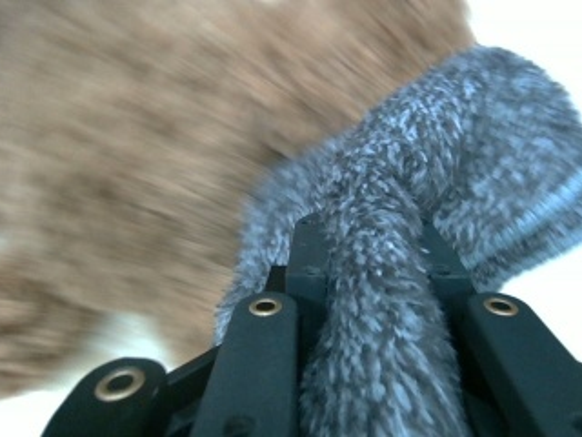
1. Would the surface at <341, 226> be farther from the viewpoint than the surface at <544, 284>? Format: JSON
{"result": false}
2. Give me the depth of the grey fuzzy sock at pixel <450, 182>. [centimetres] Format: JSON
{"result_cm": 10.3}
3. Work out how far the surface at <206, 374> is from the camera's viewpoint. [centimetres] Format: JSON
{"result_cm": 7.1}
4. What distance separates the surface at <386, 270> from the camera, in centimetres? Format: JSON
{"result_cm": 7.4}
5. Can you tell how far the surface at <337, 268> is from the camera, in centimetres? Format: JSON
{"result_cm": 8.0}
6. Given the surface at <535, 33> and the surface at <393, 168>, return the one closer to the camera. Format: JSON
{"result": "surface at <393, 168>"}
